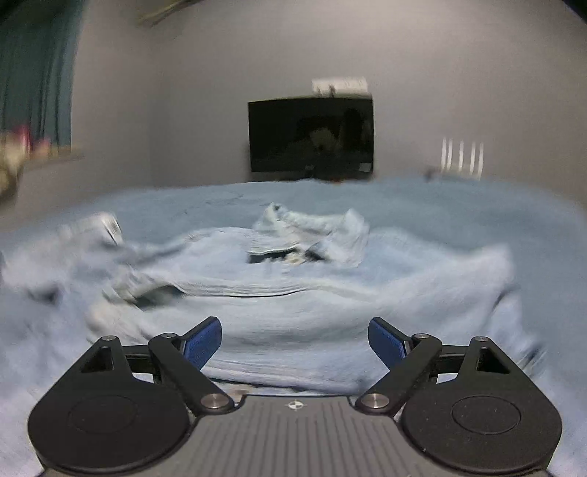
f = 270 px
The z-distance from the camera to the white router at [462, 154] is 1.634 meters.
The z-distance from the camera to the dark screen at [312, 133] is 1.761 meters.
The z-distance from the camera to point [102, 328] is 0.188 meters.
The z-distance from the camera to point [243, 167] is 2.085 meters.
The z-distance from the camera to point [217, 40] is 1.771 meters.
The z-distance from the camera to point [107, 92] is 1.601 meters.
